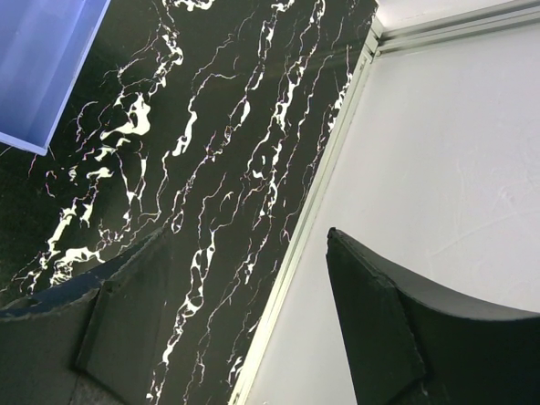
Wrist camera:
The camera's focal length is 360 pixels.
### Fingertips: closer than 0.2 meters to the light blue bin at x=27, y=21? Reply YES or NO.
NO

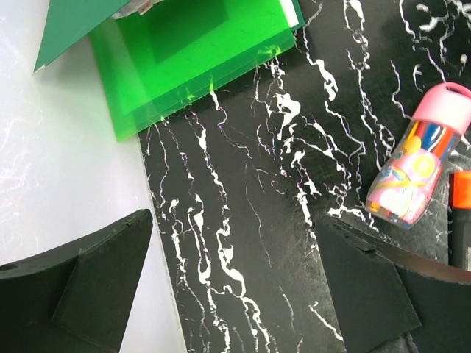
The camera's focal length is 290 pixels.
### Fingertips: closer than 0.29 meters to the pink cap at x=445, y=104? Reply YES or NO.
YES

